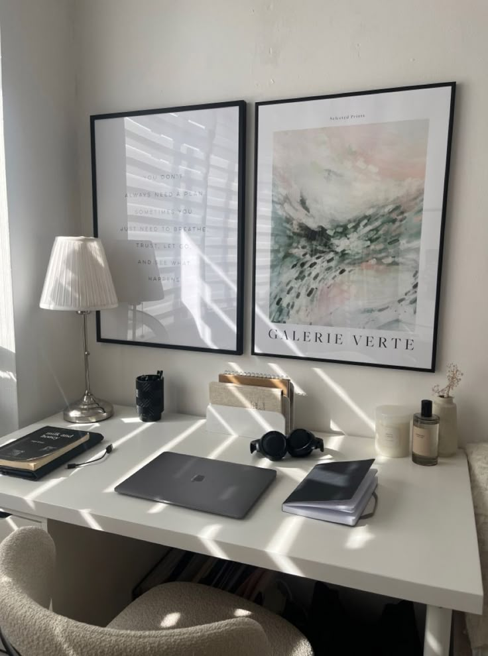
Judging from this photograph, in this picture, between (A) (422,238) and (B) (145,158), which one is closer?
(A) (422,238)

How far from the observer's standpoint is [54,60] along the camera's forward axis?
180cm

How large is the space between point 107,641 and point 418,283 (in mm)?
1212

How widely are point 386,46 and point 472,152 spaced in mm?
385

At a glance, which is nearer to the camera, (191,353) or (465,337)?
(465,337)

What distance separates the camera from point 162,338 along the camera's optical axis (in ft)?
6.17

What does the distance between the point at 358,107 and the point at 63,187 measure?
3.43ft

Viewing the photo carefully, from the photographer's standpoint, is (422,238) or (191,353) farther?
(191,353)

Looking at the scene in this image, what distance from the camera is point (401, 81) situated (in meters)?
1.49

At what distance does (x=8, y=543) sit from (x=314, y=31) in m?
1.52

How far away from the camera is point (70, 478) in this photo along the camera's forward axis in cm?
137

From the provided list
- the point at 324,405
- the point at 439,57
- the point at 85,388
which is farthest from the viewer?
the point at 85,388

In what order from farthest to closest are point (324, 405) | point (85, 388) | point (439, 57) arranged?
point (85, 388)
point (324, 405)
point (439, 57)

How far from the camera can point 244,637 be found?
76 centimetres

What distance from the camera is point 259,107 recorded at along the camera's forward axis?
64.2 inches

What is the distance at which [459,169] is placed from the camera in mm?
1465

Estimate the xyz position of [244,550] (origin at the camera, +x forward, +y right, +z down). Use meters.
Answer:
(1.07, 0.00, 0.45)

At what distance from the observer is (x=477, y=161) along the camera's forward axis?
1.45 meters

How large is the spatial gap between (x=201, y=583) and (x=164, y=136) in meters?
1.49

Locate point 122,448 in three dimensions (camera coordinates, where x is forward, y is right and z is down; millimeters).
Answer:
(1560, -357, 357)

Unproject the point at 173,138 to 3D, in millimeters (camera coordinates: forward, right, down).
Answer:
(1751, -234, -629)

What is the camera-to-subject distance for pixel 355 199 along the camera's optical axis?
5.13ft

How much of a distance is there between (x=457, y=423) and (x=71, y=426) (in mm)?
1210
